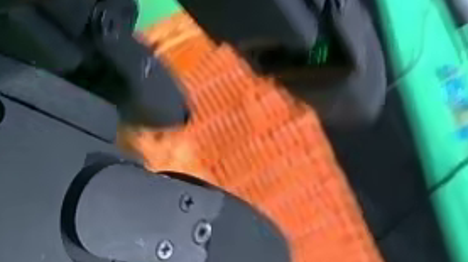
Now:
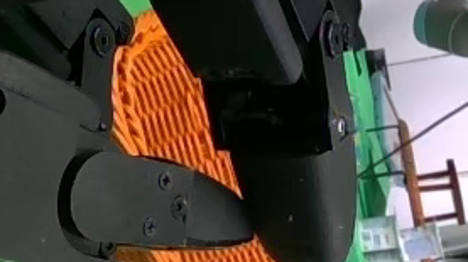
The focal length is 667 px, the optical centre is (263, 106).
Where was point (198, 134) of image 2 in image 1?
[264, 132]
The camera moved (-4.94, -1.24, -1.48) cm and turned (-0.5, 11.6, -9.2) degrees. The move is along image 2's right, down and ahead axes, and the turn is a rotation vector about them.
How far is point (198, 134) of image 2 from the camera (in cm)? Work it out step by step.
Match in image 1: (264, 132)
Lens distortion: small
Without the rotation = (264, 132) rotated by (0.5, -11.6, 9.2) degrees = (124, 115)
Disparity in x = 124 − 198 = -74 px
Pixels from centre = 124 − 263 = -139 px
Depth = (focal length × move right − pixels from centre × move ahead) / disparity = (667 × (-4.94) − (-139) × (-1.48)) / (-74) = (-3294.98 − 205.72) / (-74) = -3500.7 / (-74) = 47.3 cm
